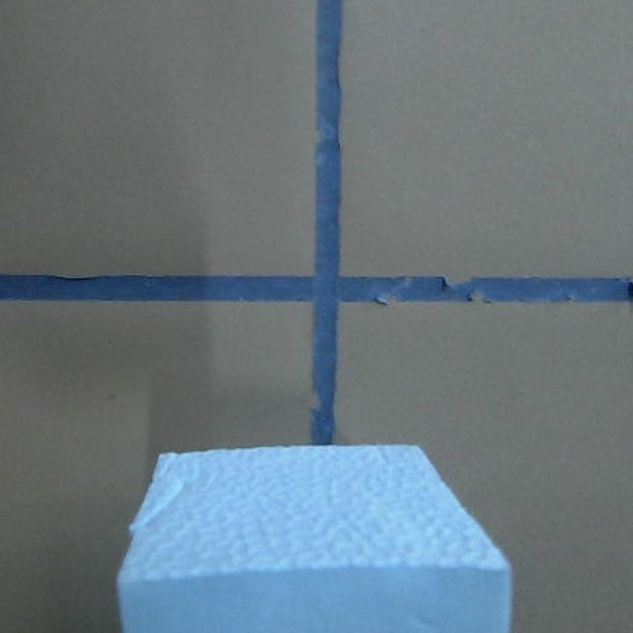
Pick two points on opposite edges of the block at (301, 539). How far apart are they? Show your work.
Physical size ≈ 7.7 cm
Edges: (133, 539), (489, 539)
Apparent size = 489 - 133 = 356 px
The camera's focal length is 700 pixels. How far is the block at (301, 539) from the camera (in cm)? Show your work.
Distance = focal length × physical size / apparent size = 700 × 7.7 / 356 = 15.1 cm
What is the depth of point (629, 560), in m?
0.289
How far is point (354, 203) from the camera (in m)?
0.273
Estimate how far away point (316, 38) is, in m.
0.269
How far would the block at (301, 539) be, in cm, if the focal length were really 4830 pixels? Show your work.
Distance = focal length × physical size / apparent size = 4830 × 7.7 / 356 = 104.5 cm
